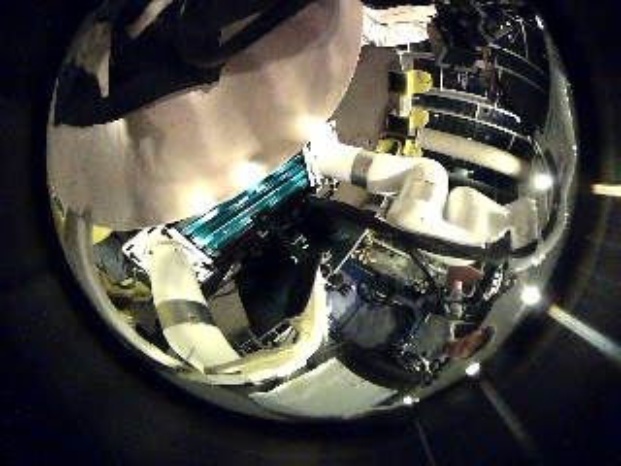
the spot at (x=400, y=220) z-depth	19.6 cm
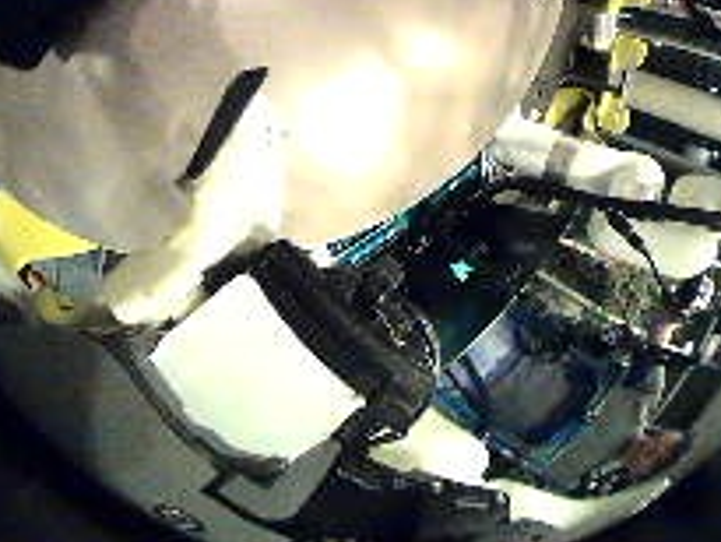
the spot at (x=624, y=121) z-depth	204.8 cm
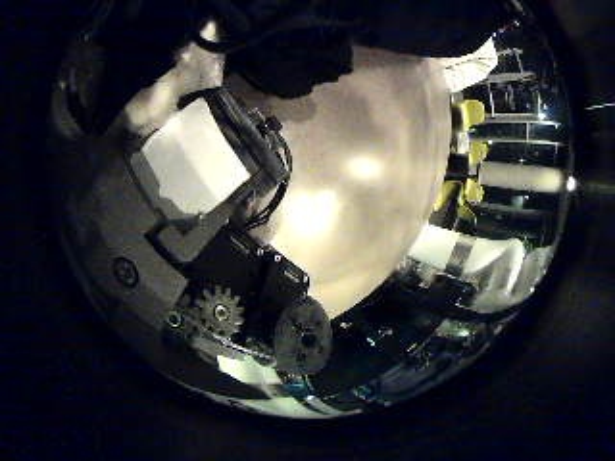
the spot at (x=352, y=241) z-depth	12.1 cm
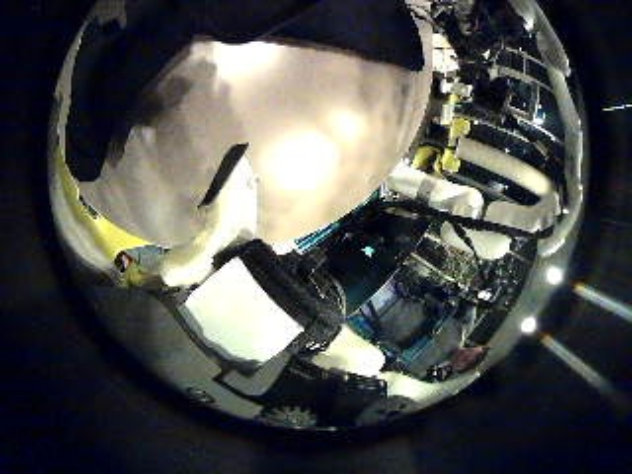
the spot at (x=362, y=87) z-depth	21.4 cm
